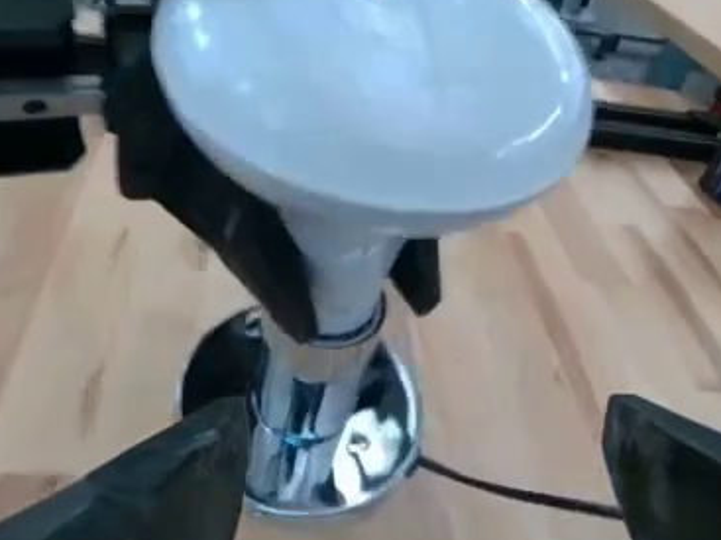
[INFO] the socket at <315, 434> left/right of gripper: left
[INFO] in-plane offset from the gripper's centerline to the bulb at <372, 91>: 0.009 m to the left / 0.055 m up
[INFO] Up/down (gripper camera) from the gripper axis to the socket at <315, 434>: down
